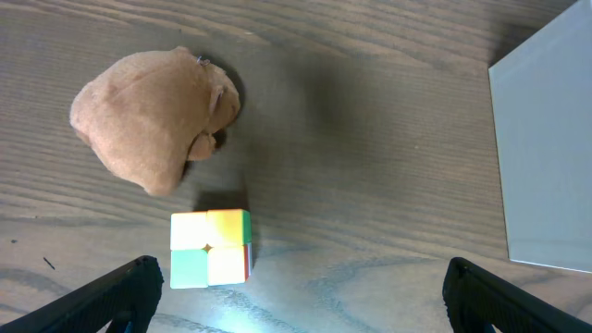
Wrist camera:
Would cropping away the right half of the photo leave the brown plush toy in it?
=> yes
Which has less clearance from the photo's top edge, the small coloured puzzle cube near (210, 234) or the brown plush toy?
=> the brown plush toy
